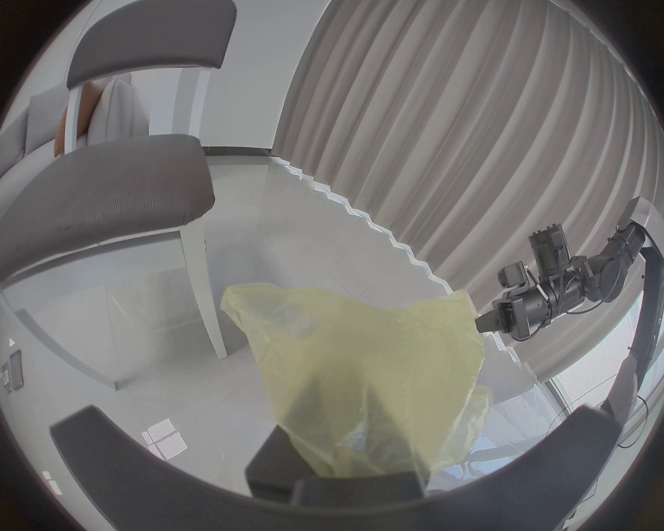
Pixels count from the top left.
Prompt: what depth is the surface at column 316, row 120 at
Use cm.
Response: 134.2 cm

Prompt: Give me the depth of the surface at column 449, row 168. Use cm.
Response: 90.9 cm

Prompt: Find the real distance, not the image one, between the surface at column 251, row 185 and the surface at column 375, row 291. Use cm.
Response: 109.7 cm

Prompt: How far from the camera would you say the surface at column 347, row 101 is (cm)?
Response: 108.7 cm

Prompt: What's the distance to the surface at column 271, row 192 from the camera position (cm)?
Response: 117.1 cm

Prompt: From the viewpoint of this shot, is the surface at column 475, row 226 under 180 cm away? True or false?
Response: True

